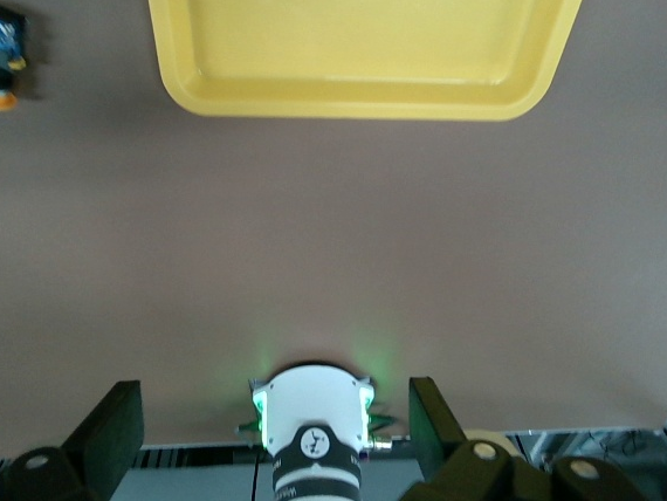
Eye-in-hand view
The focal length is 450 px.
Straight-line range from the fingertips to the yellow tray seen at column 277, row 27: 12.1 inches.
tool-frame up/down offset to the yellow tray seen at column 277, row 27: 7.7 inches up.
